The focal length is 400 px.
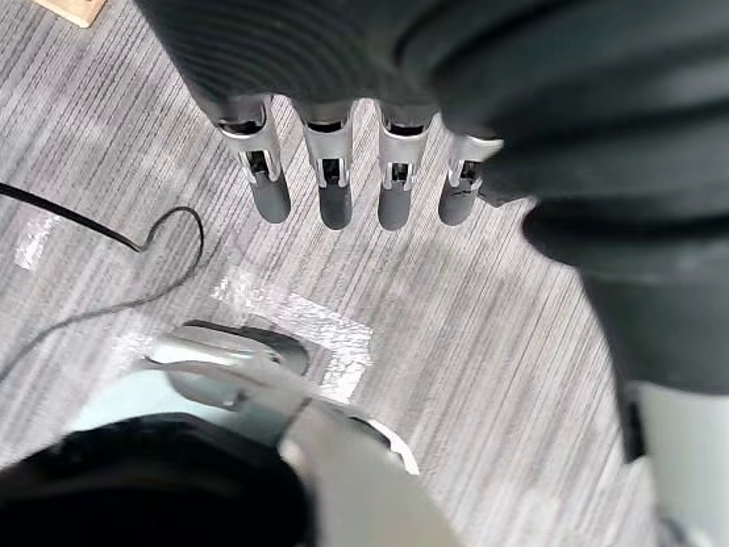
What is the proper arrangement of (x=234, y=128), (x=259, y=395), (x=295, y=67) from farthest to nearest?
(x=259, y=395) → (x=234, y=128) → (x=295, y=67)

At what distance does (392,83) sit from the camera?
77 mm

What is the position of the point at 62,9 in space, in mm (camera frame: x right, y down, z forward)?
(-402, -351, 549)

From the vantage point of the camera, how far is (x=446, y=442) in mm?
613

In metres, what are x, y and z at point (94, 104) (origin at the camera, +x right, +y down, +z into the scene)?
(-0.363, -0.227, 0.554)

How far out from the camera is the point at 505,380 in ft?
2.06

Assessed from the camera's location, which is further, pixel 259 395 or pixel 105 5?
pixel 105 5

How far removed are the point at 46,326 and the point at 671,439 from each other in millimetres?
688

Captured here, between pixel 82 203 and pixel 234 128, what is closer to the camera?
pixel 234 128

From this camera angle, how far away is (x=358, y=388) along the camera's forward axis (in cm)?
59.3

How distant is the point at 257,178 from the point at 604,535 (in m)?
0.83

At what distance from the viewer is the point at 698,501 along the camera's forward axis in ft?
0.18

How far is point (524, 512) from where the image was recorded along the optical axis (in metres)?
0.63

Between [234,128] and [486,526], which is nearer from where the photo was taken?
[234,128]

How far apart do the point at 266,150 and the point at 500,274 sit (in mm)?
542

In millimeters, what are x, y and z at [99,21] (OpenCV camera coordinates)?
(-357, -339, 557)

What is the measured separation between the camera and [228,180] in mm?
568

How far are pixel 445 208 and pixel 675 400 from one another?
0.12 metres

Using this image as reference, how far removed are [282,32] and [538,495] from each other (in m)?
0.76

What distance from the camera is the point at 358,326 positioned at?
59.3cm

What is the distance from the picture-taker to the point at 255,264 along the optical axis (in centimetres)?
57.4

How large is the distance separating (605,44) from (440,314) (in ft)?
1.91

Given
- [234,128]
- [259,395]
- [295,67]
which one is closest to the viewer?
[295,67]
